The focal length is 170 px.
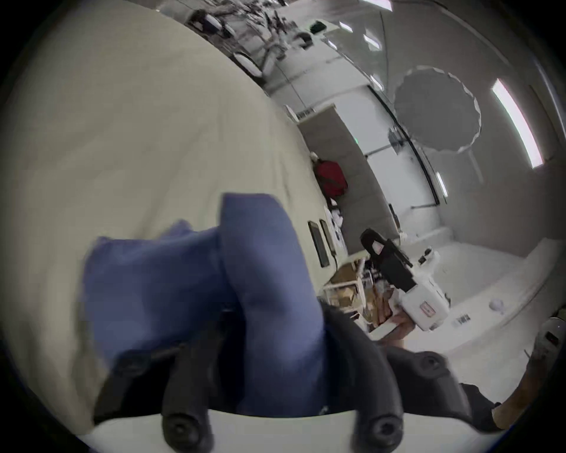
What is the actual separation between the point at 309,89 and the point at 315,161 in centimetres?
240.4

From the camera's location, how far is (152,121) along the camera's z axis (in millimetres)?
158

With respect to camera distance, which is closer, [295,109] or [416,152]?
[295,109]

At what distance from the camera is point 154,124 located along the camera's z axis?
0.159 metres

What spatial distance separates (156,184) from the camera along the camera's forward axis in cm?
15.3

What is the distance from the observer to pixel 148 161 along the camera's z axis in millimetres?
147

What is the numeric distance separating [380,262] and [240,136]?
15.92 inches

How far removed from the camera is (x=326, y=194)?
3.232ft

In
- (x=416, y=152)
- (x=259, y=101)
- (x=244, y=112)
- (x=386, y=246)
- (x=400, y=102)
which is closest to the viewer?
(x=386, y=246)

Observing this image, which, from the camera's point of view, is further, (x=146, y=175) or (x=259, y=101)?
(x=259, y=101)

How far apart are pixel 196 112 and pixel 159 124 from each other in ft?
0.352

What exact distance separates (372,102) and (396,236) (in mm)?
7762

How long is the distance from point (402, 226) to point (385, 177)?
7.077ft

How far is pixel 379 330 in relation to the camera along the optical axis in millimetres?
245

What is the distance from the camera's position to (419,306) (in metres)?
0.192

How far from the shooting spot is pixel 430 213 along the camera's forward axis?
5.192 metres

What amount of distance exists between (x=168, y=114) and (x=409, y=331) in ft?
1.818

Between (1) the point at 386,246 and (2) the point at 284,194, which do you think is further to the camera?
(2) the point at 284,194

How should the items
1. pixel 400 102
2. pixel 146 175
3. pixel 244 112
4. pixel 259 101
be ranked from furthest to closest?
pixel 400 102 → pixel 259 101 → pixel 244 112 → pixel 146 175

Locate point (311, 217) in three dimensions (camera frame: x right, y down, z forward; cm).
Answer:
(10.3, -3.6, 61.4)

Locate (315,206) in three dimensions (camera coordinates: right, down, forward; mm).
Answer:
(145, -89, 731)

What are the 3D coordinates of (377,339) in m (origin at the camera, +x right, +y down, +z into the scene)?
(0.181, 0.216, 0.244)

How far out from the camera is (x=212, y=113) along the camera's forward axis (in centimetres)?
29.0
